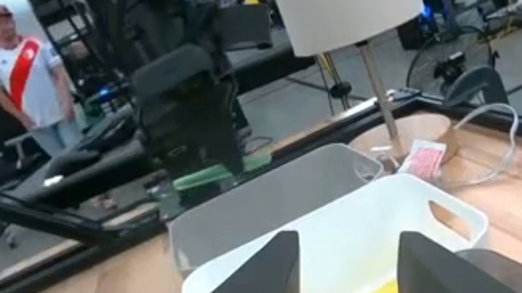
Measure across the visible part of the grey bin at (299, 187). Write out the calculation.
Real size ≈ 20.4 cm
Edges: (173, 249), (363, 155)
Size in pixels = sqrt((363 - 173)^2 + (249 - 155)^2) = 212 px
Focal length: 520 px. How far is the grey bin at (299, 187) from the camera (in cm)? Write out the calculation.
Depth = focal length * real size / size in pixels = 520 * 20.4 / 212 = 50.0 cm
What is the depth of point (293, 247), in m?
0.096
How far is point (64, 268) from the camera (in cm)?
73.5
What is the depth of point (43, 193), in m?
1.049
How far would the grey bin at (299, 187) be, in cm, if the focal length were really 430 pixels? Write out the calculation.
Depth = focal length * real size / size in pixels = 430 * 20.4 / 212 = 41.4 cm
